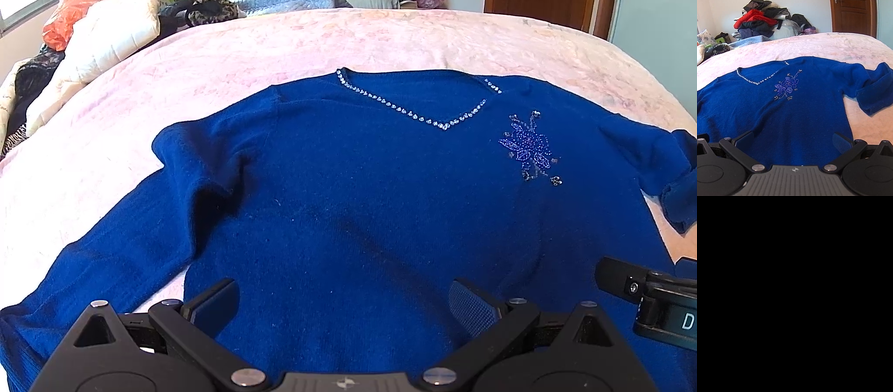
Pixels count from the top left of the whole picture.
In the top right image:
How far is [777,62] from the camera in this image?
412mm

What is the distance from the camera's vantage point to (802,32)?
193.7 cm

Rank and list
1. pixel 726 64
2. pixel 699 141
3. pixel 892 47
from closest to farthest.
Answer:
pixel 699 141, pixel 726 64, pixel 892 47

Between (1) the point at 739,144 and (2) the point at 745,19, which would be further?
(2) the point at 745,19

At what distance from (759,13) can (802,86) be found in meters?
1.871

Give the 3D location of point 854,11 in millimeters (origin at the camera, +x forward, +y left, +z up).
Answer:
(1740, -1153, 1686)

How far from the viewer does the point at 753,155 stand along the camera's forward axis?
17.2 cm

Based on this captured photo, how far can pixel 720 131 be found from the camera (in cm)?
22.0

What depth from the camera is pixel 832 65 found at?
0.339 metres

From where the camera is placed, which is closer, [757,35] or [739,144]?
[739,144]

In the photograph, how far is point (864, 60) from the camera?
36.2 cm

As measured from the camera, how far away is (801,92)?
0.275m

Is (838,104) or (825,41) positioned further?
(825,41)

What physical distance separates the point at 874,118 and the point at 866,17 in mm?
2602

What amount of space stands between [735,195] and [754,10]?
2.063 meters

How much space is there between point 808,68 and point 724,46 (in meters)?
0.858

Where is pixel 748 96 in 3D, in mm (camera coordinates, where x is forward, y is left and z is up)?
(298, 119, 5)

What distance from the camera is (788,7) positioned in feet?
6.290

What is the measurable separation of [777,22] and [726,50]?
1310 mm

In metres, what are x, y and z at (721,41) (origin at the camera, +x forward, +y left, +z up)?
(2.139, 1.583, 1.237)

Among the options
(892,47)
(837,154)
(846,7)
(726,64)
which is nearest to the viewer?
(837,154)

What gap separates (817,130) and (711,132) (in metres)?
0.221

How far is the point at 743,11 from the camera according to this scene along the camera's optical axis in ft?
5.505
